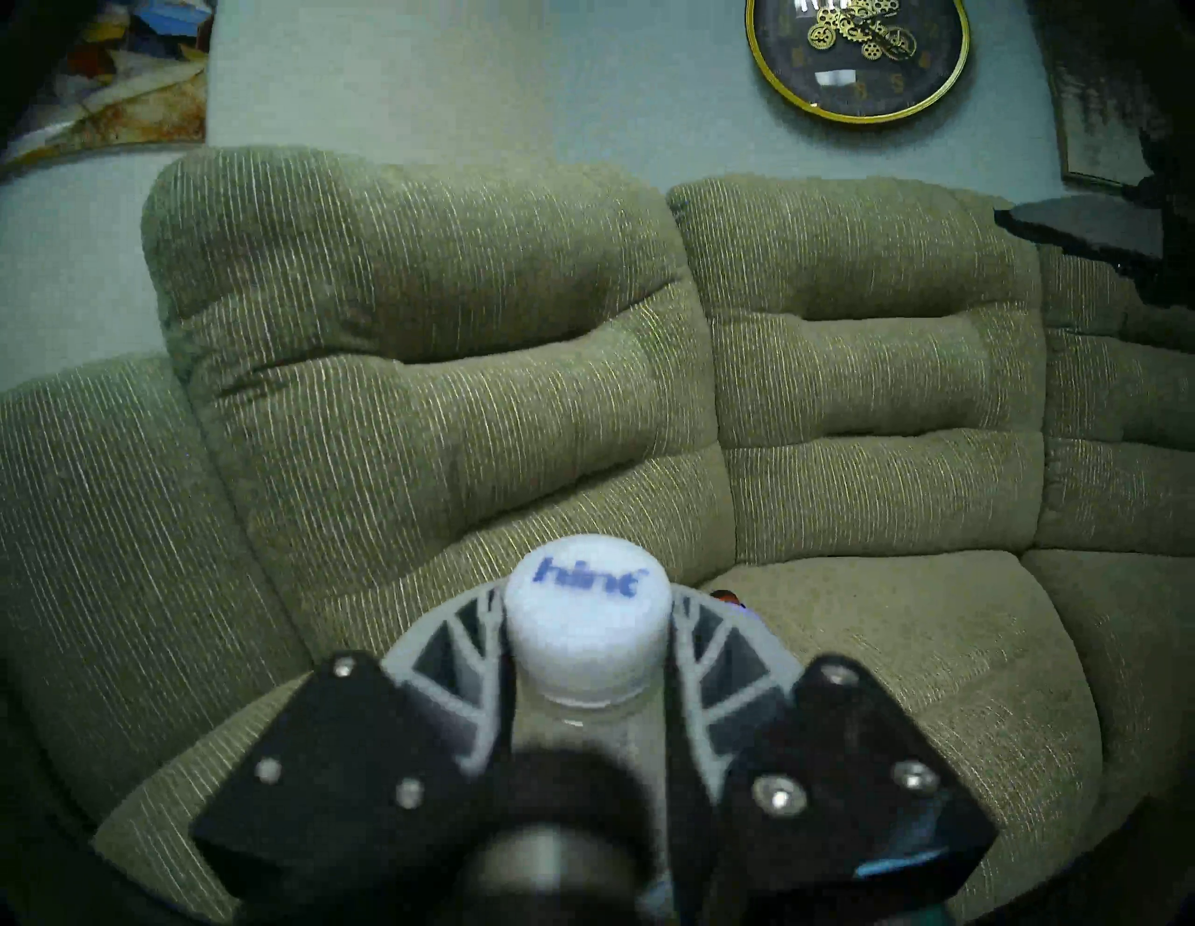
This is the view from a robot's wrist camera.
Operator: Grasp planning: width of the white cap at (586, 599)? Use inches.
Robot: roughly 1.4in
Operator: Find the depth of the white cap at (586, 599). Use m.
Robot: roughly 0.099m
